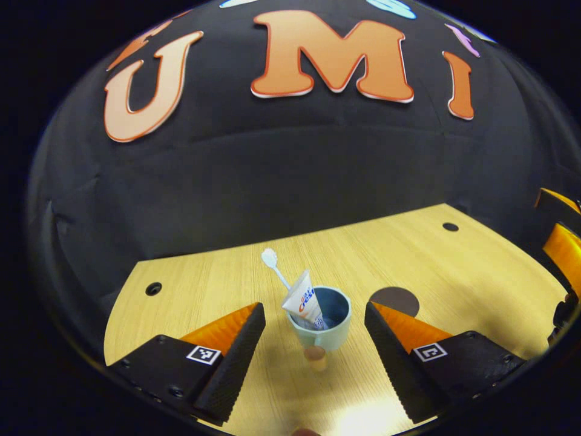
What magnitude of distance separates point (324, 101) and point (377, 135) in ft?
0.528

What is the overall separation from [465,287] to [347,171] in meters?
0.433

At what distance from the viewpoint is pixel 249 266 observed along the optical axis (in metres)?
0.493

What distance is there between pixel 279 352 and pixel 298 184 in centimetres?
41.0

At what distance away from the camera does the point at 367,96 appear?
337 mm

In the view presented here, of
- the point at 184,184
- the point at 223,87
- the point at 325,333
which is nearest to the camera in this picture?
the point at 325,333

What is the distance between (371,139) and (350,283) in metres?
0.384

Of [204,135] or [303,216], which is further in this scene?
[303,216]

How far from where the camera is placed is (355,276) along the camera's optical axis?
399 millimetres

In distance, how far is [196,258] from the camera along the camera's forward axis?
1.792 ft

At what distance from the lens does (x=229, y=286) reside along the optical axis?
43.5cm

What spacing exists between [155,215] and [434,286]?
2.386 feet

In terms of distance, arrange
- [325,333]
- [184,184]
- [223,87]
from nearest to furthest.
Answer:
1. [325,333]
2. [223,87]
3. [184,184]

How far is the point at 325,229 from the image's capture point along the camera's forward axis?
548 millimetres

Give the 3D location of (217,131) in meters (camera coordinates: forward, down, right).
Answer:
(0.359, -0.212, -0.161)

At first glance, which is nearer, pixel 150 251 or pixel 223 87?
pixel 223 87

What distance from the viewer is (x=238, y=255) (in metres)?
0.539

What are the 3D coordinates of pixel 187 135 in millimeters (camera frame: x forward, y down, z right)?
(352, -208, -233)

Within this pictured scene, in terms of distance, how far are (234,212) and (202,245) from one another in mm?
167

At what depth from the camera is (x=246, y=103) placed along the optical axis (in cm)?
33.0

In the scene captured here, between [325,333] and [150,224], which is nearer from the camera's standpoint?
[325,333]

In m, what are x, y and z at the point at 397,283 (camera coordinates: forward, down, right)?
(0.351, 0.161, 0.230)

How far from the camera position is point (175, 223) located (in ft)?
1.548
